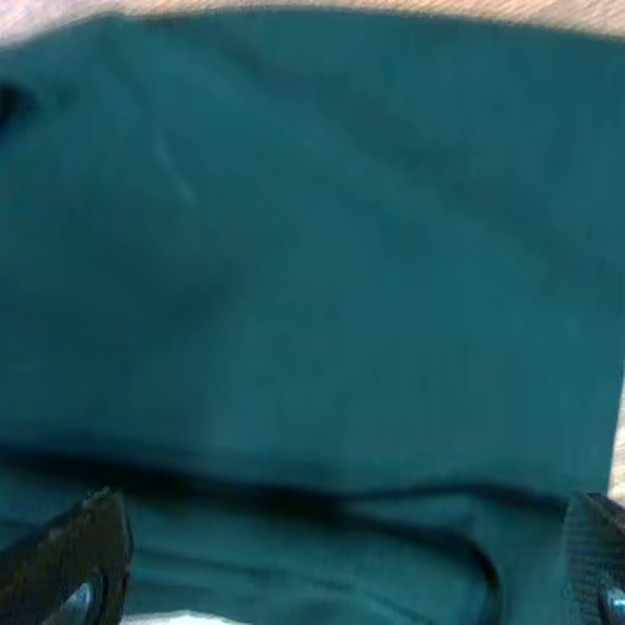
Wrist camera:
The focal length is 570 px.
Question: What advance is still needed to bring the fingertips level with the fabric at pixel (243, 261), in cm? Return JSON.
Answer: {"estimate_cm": 15.0}

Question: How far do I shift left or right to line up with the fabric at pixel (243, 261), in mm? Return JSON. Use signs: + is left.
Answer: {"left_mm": 49}

